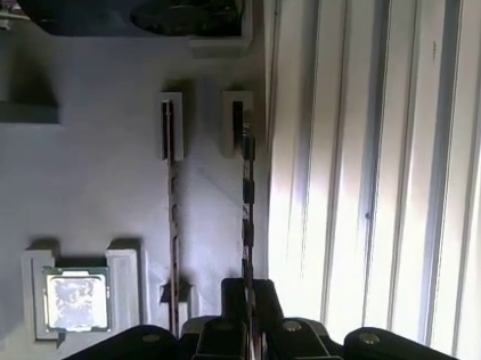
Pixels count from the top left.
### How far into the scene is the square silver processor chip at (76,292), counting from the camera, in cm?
24.7

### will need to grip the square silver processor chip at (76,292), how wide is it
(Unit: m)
0.035

